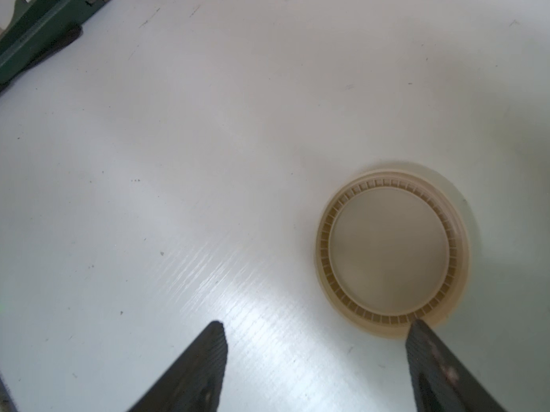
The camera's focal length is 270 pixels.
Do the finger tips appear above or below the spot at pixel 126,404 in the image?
Above
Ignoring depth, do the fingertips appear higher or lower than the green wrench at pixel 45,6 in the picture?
Lower
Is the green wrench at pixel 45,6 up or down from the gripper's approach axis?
Up
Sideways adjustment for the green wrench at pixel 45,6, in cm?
Left by 21.9cm
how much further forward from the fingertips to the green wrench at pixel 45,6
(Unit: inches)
Approximately 7.4in
